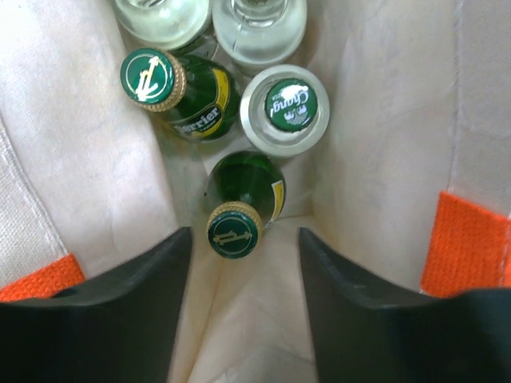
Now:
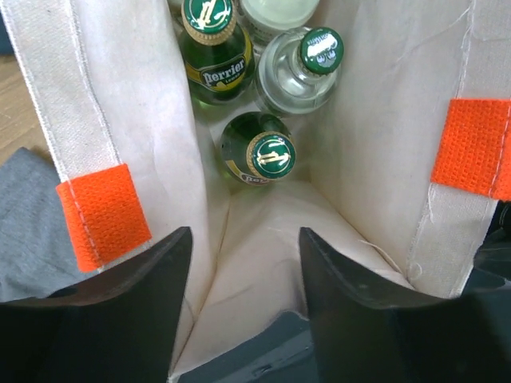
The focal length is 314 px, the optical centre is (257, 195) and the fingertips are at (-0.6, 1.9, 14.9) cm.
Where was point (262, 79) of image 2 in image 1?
[242, 121]
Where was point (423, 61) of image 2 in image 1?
[412, 128]
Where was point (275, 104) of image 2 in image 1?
[259, 149]
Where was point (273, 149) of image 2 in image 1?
[231, 228]
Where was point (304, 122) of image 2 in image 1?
[302, 156]
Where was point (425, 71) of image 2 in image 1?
[413, 140]
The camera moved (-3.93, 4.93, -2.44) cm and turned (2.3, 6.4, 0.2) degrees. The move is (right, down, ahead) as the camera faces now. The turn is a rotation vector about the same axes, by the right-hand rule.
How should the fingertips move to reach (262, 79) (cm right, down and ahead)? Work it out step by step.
In image 1: (242, 121)
Lens distortion: small
Corrected for the turn = (242, 121) rotated by (-2.3, -6.4, -0.2) degrees = (207, 134)
Parallax in x = 207 − 262 = -55 px
Pixels from centre = 207 − 257 = -50 px
Depth = (focal length × move right − pixels from centre × move ahead) / parallax = (314 × (-3.93) − (-50) × (-2.44)) / (-55) = (-1234.02 − 122) / (-55) = -1356.02 / (-55) = 24.7 cm
Right of the camera = (x − centre x) × depth / focal length = (262 − 257) × 24.7 / 314 = 0.4 cm
Down from the camera = (y − centre y) × depth / focal length = (79 − 195) × 24.7 / 314 = -9.1 cm
Offset = (right, down, depth) − fingertips = (0.4, -9.1, 24.7) − (-0.6, 1.9, 14.9) = (1.0, -11.0, 9.8) cm
Would the fingertips close on that exact spot? no
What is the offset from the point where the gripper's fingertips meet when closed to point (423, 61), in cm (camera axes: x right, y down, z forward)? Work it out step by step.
In image 1: (412, 128)
Lens distortion: small
Corrected for the turn = (412, 128) rotated by (-2.3, -6.4, -0.2) degrees = (369, 143)
Parallax in y = 143 − 61 = 82 px
Pixels from centre = 143 − 195 = -52 px
Depth = (focal length × move down − pixels from centre × move ahead) / parallax = (314 × 4.93 − (-52) × (-2.44)) / 82 = (1548.02 − 126.88) / 82 = 1421.14 / 82 = 17.3 cm
Right of the camera ≈ 9.3 cm
Down from the camera ≈ -7.5 cm
Offset = (right, down, depth) − fingertips = (9.3, -7.5, 17.3) − (-0.6, 1.9, 14.9) = (9.9, -9.4, 2.4) cm
Would the fingertips close on that exact spot? no
